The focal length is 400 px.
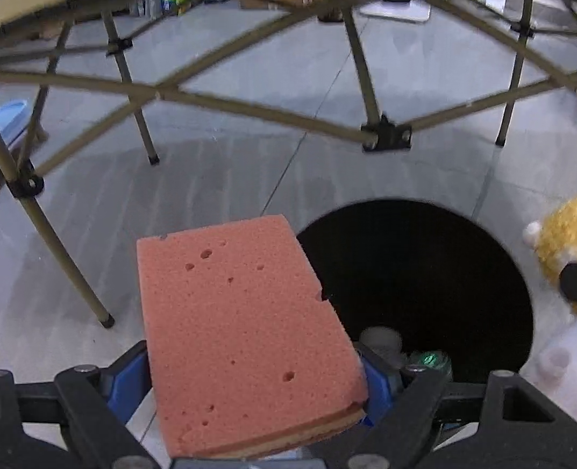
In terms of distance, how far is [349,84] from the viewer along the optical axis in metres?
1.073

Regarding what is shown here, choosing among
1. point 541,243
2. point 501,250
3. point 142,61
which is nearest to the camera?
point 541,243

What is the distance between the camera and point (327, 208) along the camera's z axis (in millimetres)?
744

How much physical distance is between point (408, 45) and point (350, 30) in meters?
1.016

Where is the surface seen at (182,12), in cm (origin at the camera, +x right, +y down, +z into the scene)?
(-50.2, -111.5, 173.4)

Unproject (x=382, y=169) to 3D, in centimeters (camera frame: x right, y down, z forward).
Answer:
(19.7, -13.6, 81.6)

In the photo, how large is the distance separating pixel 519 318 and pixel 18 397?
1.108ft

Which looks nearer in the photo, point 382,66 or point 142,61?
point 382,66

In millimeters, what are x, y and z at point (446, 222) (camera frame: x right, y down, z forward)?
(149, -12, 359)

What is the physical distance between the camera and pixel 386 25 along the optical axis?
1.416m

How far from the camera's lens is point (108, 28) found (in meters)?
0.620

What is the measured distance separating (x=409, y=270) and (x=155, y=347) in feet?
1.137

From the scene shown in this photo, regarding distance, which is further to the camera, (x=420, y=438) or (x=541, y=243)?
(x=541, y=243)

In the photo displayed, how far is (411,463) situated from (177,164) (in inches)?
34.53

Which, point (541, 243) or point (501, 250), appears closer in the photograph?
point (541, 243)

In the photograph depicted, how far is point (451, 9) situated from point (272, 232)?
244 mm

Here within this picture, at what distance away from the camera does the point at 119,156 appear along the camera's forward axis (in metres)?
0.921

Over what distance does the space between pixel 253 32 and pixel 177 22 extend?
166.2cm

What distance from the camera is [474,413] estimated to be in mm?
85

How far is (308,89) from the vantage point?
106.4 cm

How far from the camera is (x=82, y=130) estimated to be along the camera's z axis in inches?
40.83

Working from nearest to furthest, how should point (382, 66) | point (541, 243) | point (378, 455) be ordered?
point (378, 455), point (541, 243), point (382, 66)

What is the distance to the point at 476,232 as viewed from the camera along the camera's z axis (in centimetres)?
33.9
